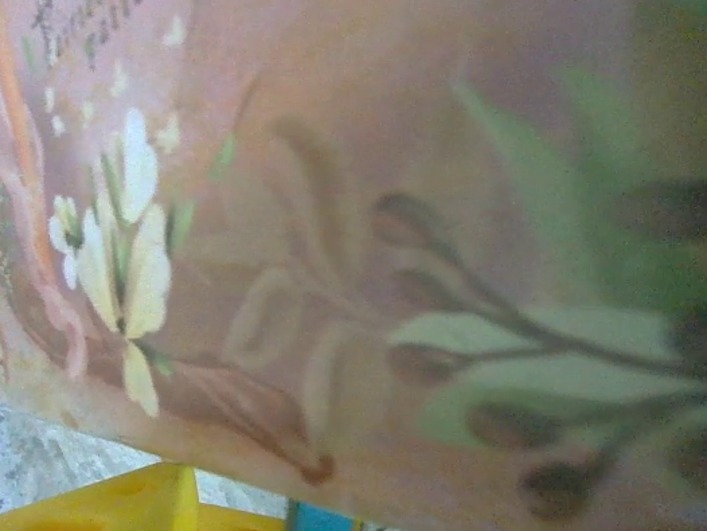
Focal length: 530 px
Which is closer to the camera if you compare the point at (86, 445) and the point at (159, 491)? Format: JSON
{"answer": "point at (159, 491)"}
Tell me the distance between the camera and the point at (34, 479). I need it in cm. Format: JSON
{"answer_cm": 45.6}
How much distance separates the camera from the point at (46, 507) in cm? Format: JSON
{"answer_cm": 7.0}
What's the distance between the point at (86, 445) and the point at (159, 491) in cm? Format: JSON
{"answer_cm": 31.4}
Straight-line distance, the point at (34, 479) to the point at (46, 507) in cm? Format: JSON
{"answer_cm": 48.6}
